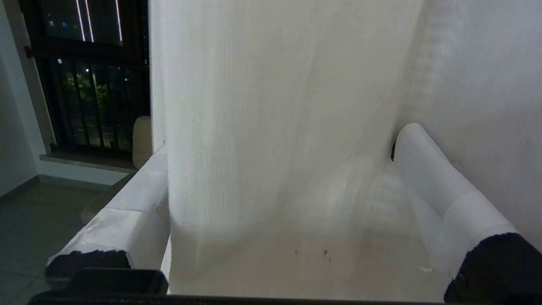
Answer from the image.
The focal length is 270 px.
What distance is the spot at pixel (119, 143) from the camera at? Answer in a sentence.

The depth of the spot at pixel (119, 143) is 2.084 meters.

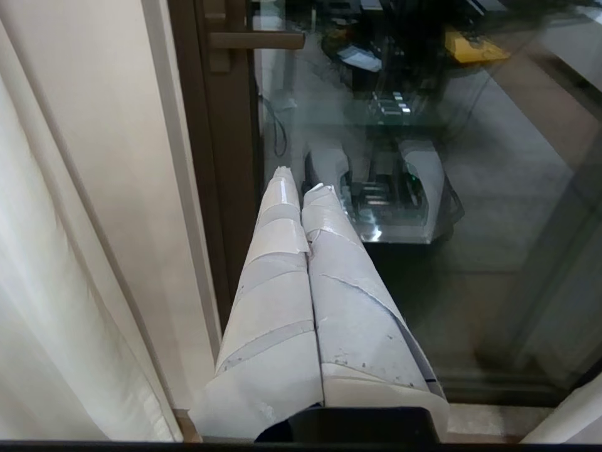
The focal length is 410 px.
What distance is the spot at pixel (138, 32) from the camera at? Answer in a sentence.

The depth of the spot at pixel (138, 32) is 0.418 meters.

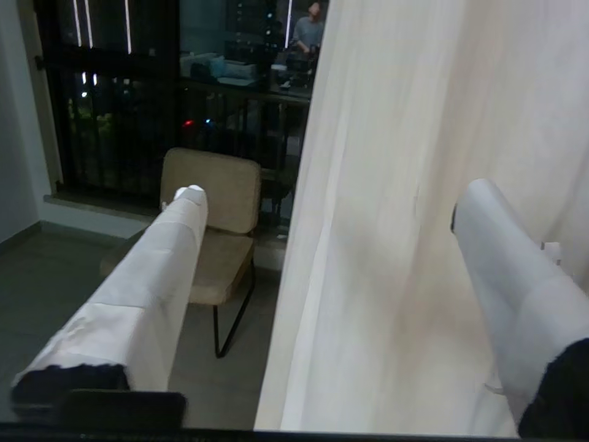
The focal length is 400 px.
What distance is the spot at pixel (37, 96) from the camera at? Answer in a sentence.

The depth of the spot at pixel (37, 96) is 2.136 meters.

